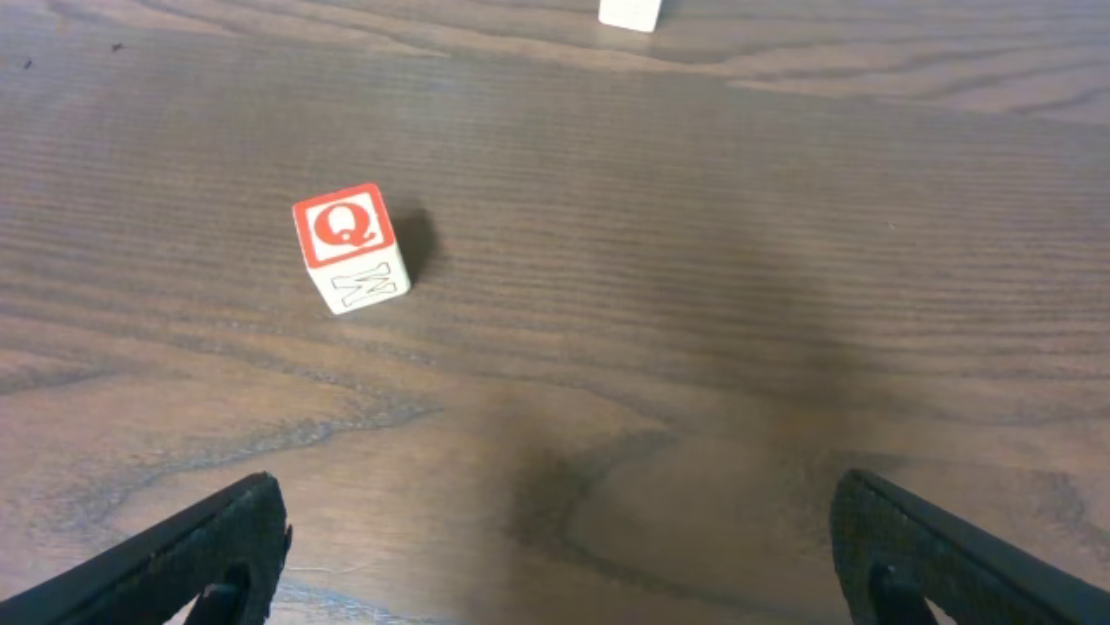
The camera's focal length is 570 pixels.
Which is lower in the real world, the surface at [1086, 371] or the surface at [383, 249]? surface at [1086, 371]
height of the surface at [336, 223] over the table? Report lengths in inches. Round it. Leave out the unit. 1
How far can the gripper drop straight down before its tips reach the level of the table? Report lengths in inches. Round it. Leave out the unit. 3
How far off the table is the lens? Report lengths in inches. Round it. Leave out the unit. 7
